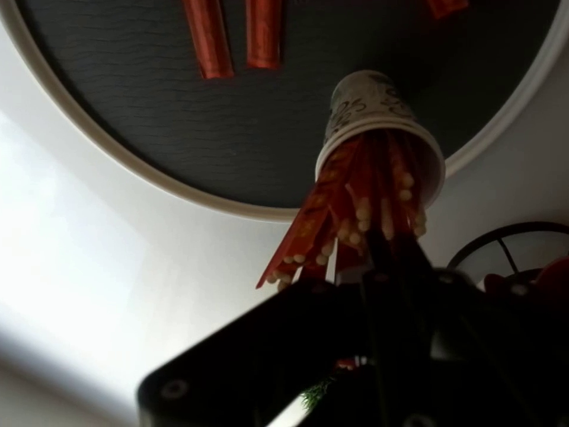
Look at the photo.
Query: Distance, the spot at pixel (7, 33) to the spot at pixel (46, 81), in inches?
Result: 1.7 in
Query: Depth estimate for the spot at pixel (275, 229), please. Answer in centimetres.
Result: 52.0 cm
